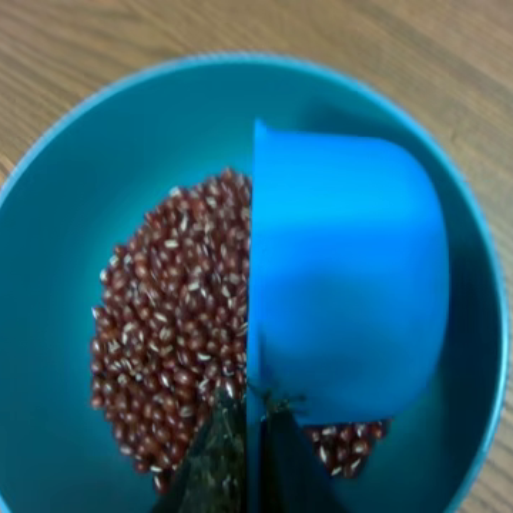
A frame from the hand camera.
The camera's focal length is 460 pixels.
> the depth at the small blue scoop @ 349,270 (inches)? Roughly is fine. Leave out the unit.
4
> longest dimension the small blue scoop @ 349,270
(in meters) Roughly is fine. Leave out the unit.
0.07
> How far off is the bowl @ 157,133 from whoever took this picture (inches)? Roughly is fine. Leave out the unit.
7
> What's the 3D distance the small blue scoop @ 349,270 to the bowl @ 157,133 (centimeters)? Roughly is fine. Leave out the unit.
11
